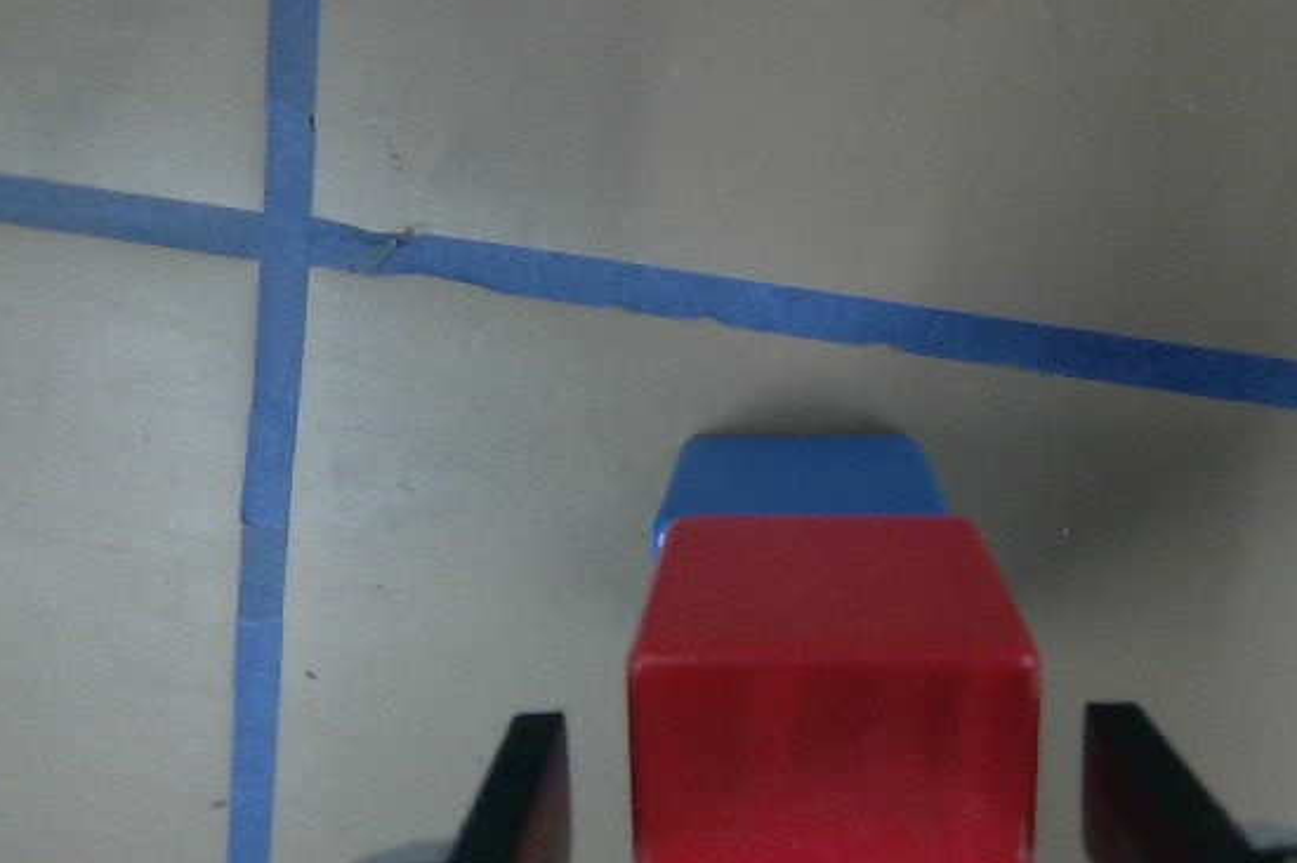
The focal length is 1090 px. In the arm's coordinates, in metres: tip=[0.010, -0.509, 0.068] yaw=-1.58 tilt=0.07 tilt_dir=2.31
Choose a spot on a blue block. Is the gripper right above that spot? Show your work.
Blue block: at (727, 475)
Spot straight below the gripper: (823, 760)
Gap right in the image ≈ -0.017 m
Gap up in the image ≈ 0.031 m
Image right, in the arm's axes = (cos(yaw), sin(yaw)) = (cos(-1.58), sin(-1.58)) = (-0.009, -1.000)
Image up, in the arm's axes = (-sin(yaw), cos(yaw)) = (1.000, -0.009)
Move = gap right × image right + gap up × image up = -0.017 × (-0.009, -1.000) + 0.031 × (1.000, -0.009) = (0.031, 0.017) m
Target = tip + move = (0.010, -0.509) + (0.031, 0.017) = (0.041, -0.492) m
Length of the move = √(0.031² + 0.017²) = 0.035 m
Lined up (within 0.02 m)? 0.035 ≥ 0.02, so no
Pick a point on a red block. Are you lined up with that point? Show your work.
Red block: at (838, 670)
Spot straight below the gripper: (823, 760)
Gap right in the image ≈ 0.001 m
Gap up in the image ≈ 0.025 m
Image right, in the arm's axes = (cos(yaw), sin(yaw)) = (cos(-1.58), sin(-1.58)) = (-0.009, -1.000)
Image up, in the arm's axes = (-sin(yaw), cos(yaw)) = (1.000, -0.009)
Move = gap right × image right + gap up × image up = 0.001 × (-0.009, -1.000) + 0.025 × (1.000, -0.009) = (0.025, -0.001) m
Target = tip + move = (0.010, -0.509) + (0.025, -0.001) = (0.035, -0.510) m
Length of the move = √(0.025² + (-0.001)²) = 0.025 m
Lined up (within 0.02 m)? 0.025 ≥ 0.02, so no
